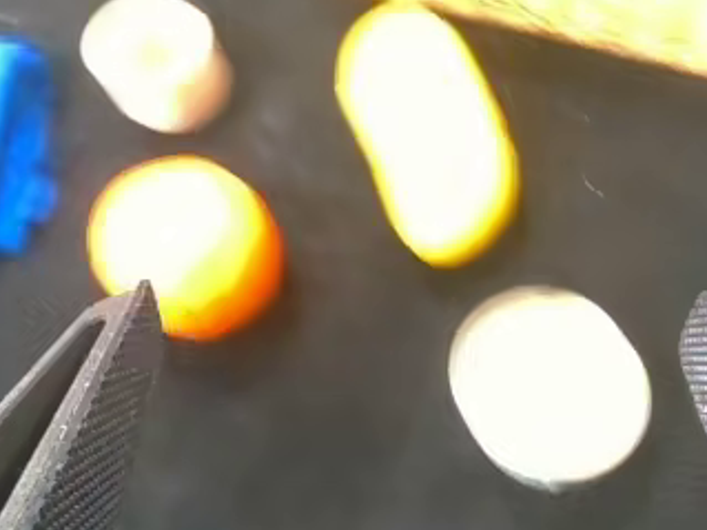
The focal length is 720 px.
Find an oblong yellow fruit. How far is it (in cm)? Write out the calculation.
Position in the image: (413, 89)
Opposite edges: (368, 157), (494, 103)
Apparent size = √((494 - 368)² + (157 - 103)²) = 137 px
Actual size ≈ 5.7 cm
Depth = focal length × actual size / apparent size = 720 × 5.7 / 137 = 30.0 cm
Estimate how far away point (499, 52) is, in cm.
35.5
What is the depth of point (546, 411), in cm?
25.7
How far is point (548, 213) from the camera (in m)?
0.323
